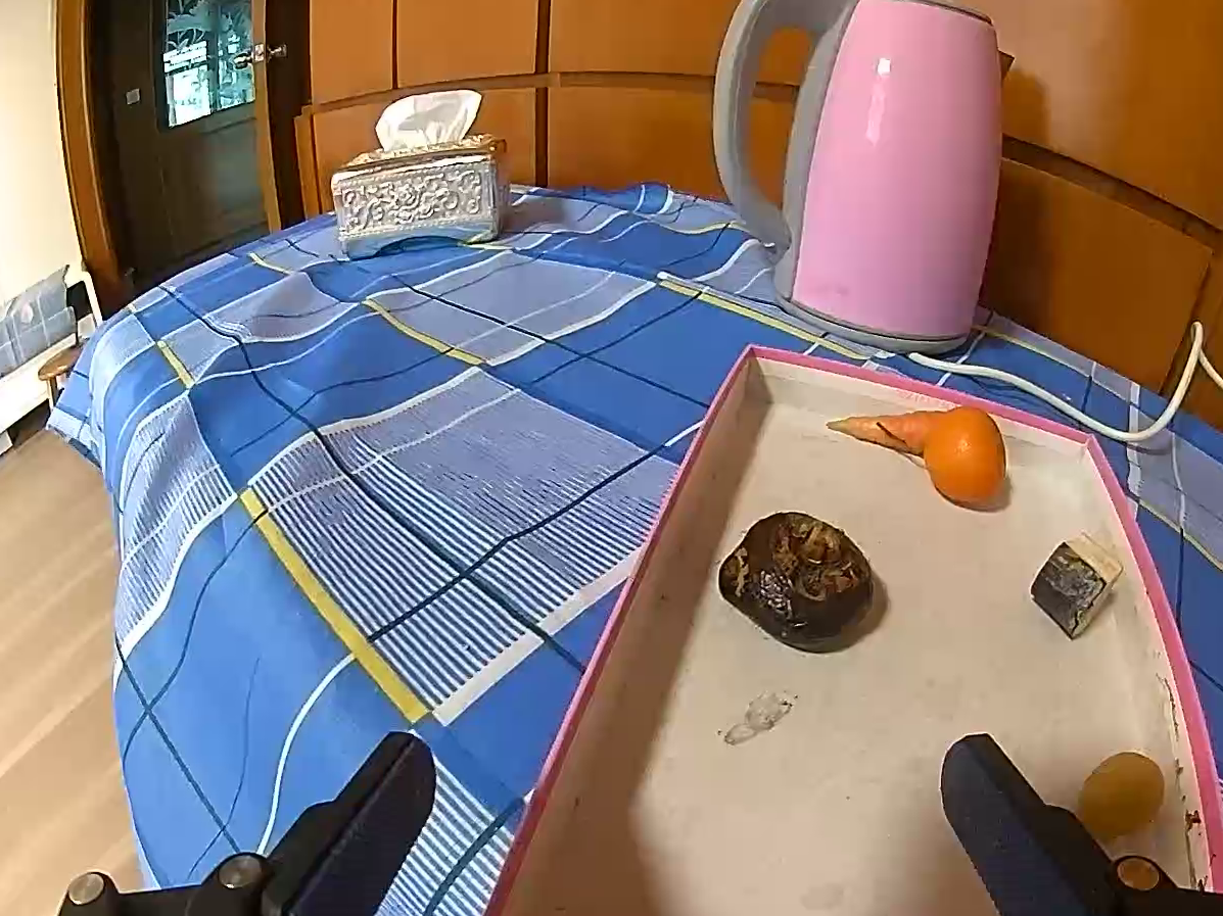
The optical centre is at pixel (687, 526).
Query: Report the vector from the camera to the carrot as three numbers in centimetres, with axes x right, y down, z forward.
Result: 9.4, -5.9, 28.7
